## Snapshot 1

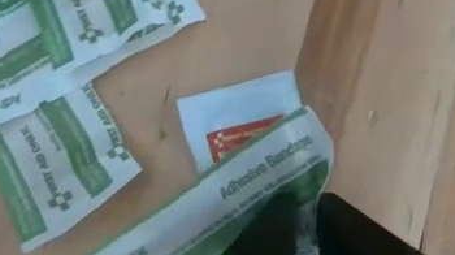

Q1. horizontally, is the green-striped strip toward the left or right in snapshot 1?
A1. left

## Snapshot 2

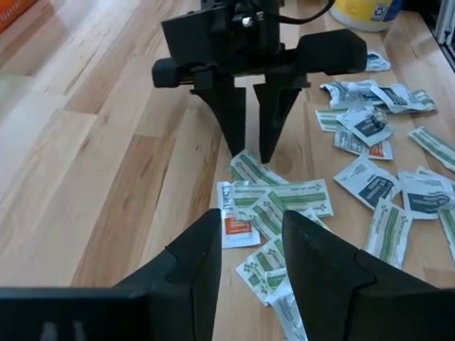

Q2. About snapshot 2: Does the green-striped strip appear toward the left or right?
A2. right

